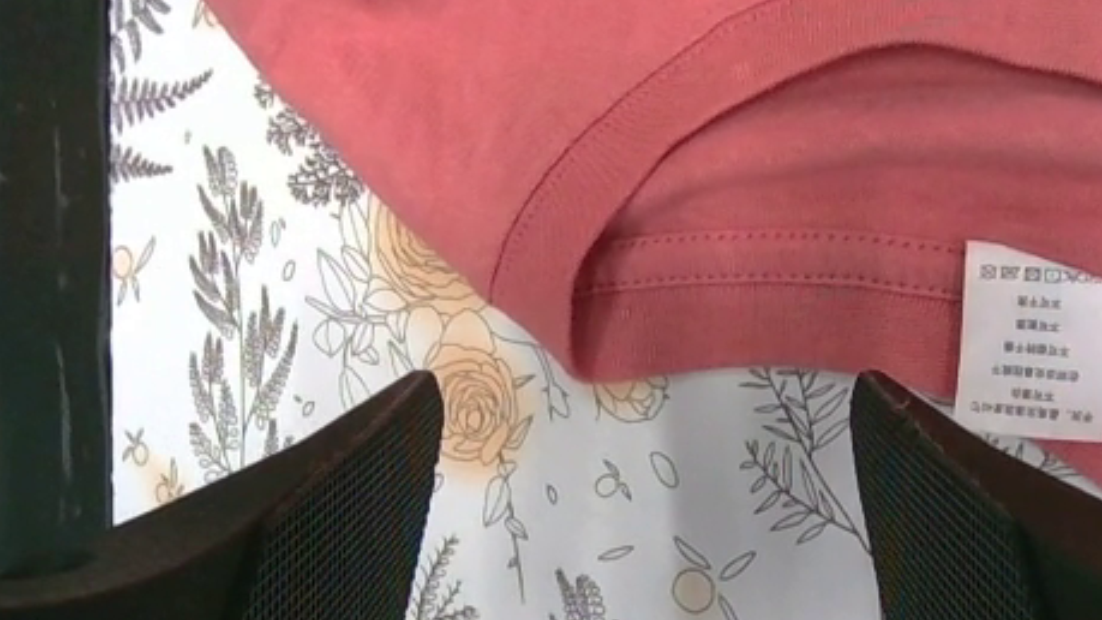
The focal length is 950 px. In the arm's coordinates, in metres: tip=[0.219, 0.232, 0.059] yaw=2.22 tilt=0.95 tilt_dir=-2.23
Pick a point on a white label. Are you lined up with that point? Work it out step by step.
White label: at (1043, 320)
Spot straight below the gripper: (724, 374)
Gap right in the picture ~ 0.061 m
Gap up in the picture ~ 0.011 m
Picture right, in the arm's axes = (cos(yaw), sin(yaw)) = (cos(2.22), sin(2.22)) = (-0.605, 0.797)
Picture up, in the arm's axes = (-sin(yaw), cos(yaw)) = (-0.797, -0.605)
Move = gap right * picture right + gap up * picture up = 0.061 * (-0.605, 0.797) + 0.011 * (-0.797, -0.605) = (-0.046, 0.042) m
Target = tip + move = (0.219, 0.232) + (-0.046, 0.042) = (0.173, 0.274) m
Distance to move = sqrt((-0.046)**2 + 0.042**2) = 0.062 m
Lined up (within 0.02 m)? 0.062 >= 0.02, so no
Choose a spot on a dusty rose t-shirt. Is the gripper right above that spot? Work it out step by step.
Dusty rose t-shirt: at (707, 3)
Spot straight below the gripper: (724, 374)
Gap right in the picture ~ -0.001 m
Gap up in the picture ~ 0.073 m
Picture right, in the arm's axes = (cos(yaw), sin(yaw)) = (cos(2.22), sin(2.22)) = (-0.605, 0.797)
Picture up, in the arm's axes = (-sin(yaw), cos(yaw)) = (-0.797, -0.605)
Move = gap right * picture right + gap up * picture up = -0.001 * (-0.605, 0.797) + 0.073 * (-0.797, -0.605) = (-0.058, -0.045) m
Target = tip + move = (0.219, 0.232) + (-0.058, -0.045) = (0.161, 0.187) m
Distance to move = sqrt((-0.058)**2 + (-0.045)**2) = 0.073 m
Lined up (within 0.02 m)? 0.073 >= 0.02, so no
